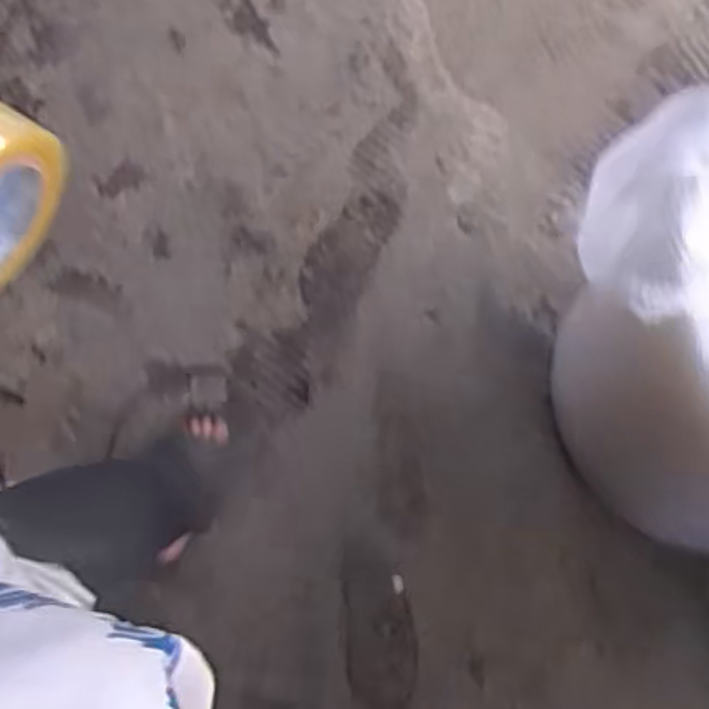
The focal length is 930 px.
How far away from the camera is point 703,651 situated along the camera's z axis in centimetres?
144.7

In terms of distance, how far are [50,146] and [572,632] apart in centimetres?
105.7

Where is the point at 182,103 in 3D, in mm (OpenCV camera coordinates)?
(-301, -439, 1630)

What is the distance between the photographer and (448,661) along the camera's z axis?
4.554 ft

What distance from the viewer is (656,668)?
1455mm

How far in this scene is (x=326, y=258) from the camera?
153.5 cm

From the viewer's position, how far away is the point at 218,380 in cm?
146.7

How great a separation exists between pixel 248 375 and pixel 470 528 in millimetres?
417

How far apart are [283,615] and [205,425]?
31.3 cm

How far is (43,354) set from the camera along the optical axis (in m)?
1.44

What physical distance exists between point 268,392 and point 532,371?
1.389 ft

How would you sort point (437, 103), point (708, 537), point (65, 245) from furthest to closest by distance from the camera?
point (437, 103), point (65, 245), point (708, 537)

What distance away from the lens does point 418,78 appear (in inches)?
64.70

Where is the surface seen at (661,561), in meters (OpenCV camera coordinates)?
(0.478, 0.322, 1.456)

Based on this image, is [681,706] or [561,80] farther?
[561,80]

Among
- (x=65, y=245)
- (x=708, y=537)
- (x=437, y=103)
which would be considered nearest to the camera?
(x=708, y=537)

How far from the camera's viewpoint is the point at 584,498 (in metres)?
1.42

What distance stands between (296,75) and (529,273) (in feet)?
1.76

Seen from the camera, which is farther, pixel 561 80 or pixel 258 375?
pixel 561 80

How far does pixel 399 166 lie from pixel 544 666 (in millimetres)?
834

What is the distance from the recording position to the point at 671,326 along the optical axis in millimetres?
1060

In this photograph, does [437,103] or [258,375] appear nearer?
[258,375]

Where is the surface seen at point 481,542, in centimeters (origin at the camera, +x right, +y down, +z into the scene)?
(19.2, 28.5, 140.3)
